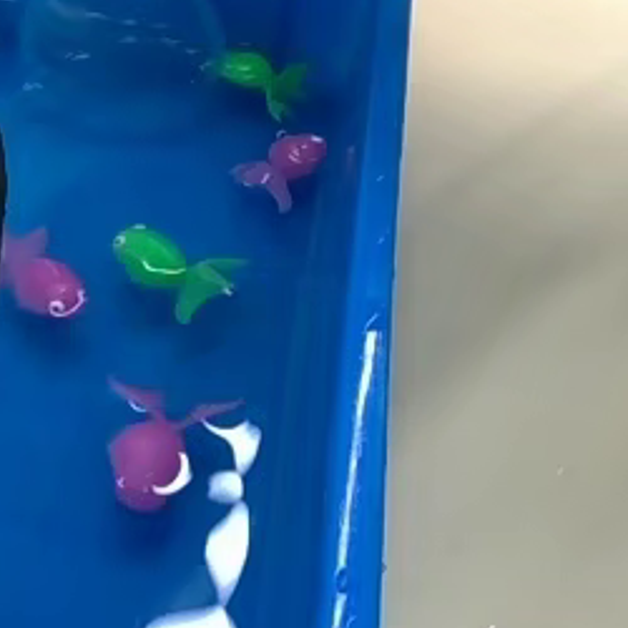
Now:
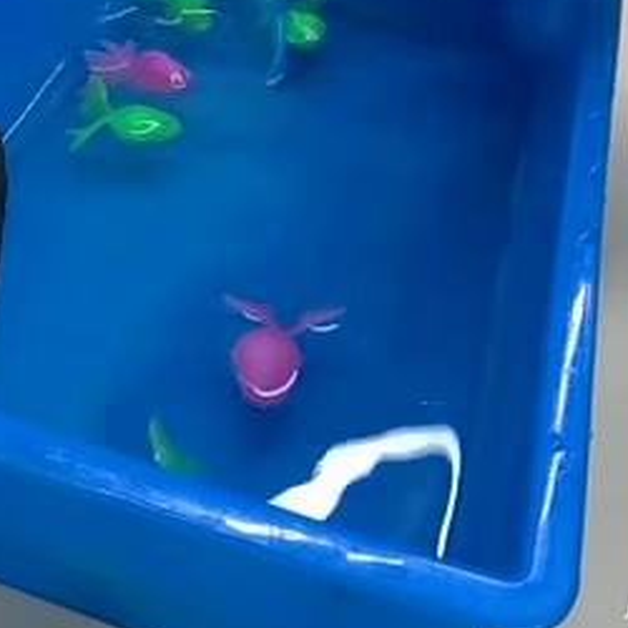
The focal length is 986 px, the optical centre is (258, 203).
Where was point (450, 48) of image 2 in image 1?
[239, 93]
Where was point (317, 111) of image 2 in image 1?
[97, 169]
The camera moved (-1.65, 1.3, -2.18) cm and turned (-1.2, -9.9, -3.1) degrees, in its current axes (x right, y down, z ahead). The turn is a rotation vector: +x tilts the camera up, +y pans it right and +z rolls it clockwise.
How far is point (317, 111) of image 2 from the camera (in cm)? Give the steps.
Same point in image 1: (97, 169)
Lens distortion: small
With the camera's turn undone = (97, 169) rotated by (1.2, 9.9, 3.1) degrees = (271, 145)
Parallax in x = 271 - 317 = -46 px
Pixels from centre = 271 - 258 = 13 px
Depth = (focal length * move right - pixels from centre * move ahead) / parallax = (986 * (-1.65) - 13 * (-2.18)) / (-46) = (-1626.9 - (-28.34)) / (-46) = -1598.56 / (-46) = 34.8 cm
